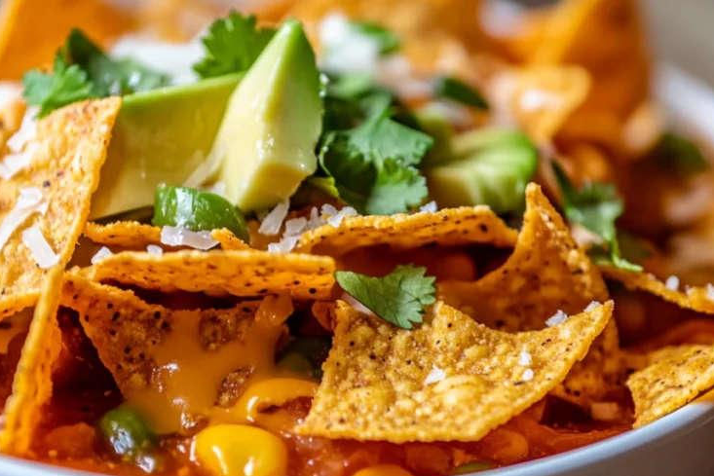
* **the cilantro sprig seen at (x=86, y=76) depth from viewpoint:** 23.2 cm
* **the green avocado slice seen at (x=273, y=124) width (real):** 1.4 cm
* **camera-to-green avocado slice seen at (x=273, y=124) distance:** 21.3 cm
